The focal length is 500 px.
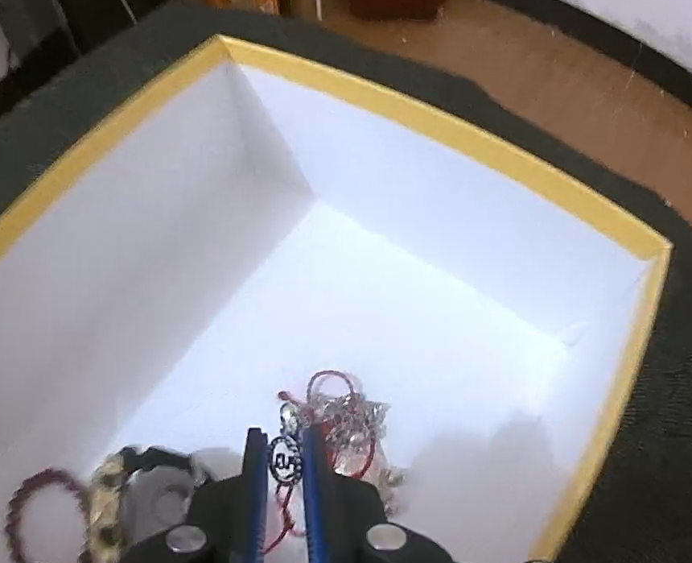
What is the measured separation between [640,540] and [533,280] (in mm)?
157

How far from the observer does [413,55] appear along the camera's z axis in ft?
3.749

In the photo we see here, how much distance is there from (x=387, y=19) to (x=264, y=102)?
117.2 centimetres

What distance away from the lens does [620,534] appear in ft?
0.687

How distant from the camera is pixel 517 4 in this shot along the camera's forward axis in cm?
127.1

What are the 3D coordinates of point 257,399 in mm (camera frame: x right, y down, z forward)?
(-45, 60, 244)

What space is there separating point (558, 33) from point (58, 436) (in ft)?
5.072

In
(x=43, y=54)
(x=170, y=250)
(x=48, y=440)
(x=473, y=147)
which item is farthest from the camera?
(x=43, y=54)

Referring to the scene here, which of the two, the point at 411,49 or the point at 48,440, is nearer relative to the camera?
the point at 48,440

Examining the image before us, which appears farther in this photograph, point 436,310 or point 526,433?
point 436,310

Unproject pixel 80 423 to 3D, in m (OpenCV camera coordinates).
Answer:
(-0.144, 0.076, 0.233)

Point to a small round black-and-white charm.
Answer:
(284, 461)

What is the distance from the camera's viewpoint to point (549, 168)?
7.23 inches

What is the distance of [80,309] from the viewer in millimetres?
243

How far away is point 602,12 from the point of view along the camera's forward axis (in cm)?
112.0

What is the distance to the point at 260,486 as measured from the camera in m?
0.090

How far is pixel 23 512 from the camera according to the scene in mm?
204

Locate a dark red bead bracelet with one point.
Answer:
(35,504)

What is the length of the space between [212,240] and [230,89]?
0.092m
